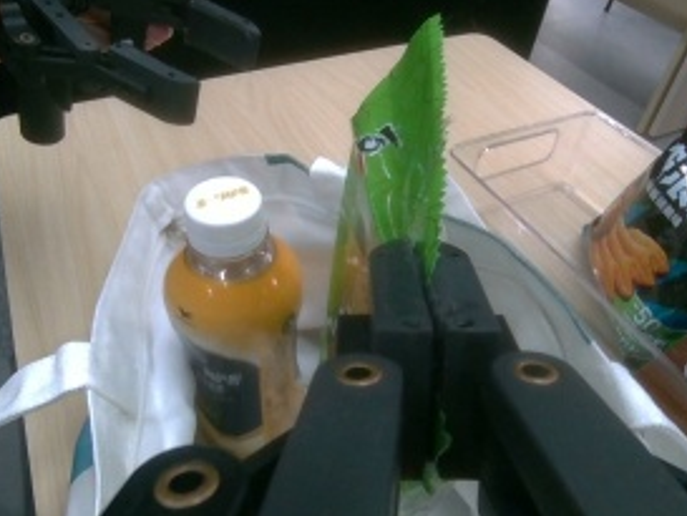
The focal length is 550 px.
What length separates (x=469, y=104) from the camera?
0.59m

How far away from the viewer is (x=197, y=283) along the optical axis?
21.8 cm

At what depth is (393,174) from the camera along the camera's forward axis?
126 mm

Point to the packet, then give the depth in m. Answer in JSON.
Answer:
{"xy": [401, 157], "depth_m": 0.121}

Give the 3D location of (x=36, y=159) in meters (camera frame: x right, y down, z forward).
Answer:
(-0.266, -0.085, 0.481)

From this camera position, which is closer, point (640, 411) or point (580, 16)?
point (640, 411)

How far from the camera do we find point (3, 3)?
8.84 inches

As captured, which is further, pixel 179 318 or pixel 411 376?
pixel 179 318

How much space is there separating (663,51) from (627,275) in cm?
223.9

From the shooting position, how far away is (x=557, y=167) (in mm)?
518

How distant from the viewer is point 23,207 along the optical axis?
1.438ft

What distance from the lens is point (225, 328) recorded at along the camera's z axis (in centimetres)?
22.2

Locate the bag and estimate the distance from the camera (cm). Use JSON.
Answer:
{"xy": [119, 320], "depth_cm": 25.6}

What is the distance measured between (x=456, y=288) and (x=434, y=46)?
0.05 metres

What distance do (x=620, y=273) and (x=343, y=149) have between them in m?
0.27

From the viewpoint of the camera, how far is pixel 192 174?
317 mm

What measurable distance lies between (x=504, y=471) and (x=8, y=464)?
1.216 feet

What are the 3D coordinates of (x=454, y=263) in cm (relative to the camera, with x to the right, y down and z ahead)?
(2.0, 0.1, 9.6)

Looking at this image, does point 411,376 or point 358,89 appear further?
point 358,89
